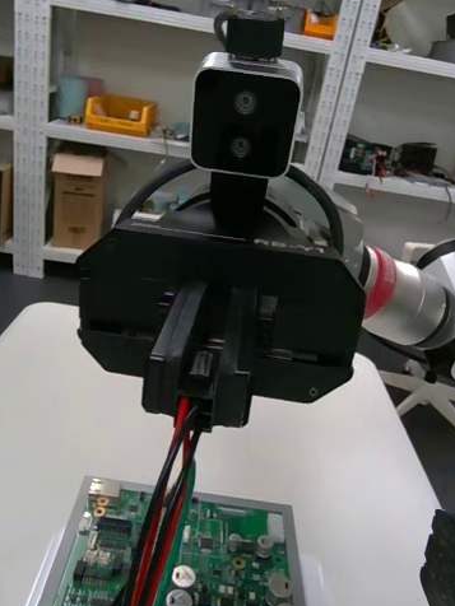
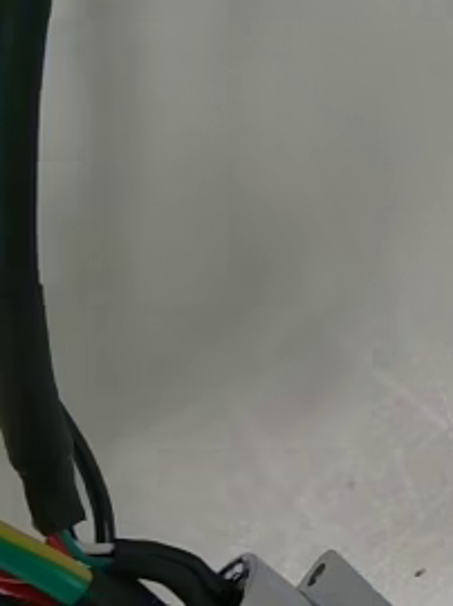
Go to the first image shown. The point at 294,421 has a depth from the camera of 0.834 meters.
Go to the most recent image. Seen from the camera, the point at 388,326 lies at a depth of 0.112 meters.
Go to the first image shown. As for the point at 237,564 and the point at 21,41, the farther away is the point at 21,41.
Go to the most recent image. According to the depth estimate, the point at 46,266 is 0.101 meters from the camera.
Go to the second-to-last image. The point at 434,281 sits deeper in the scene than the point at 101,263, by 0.190 meters.
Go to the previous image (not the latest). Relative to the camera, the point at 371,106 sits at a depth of 2.653 meters.
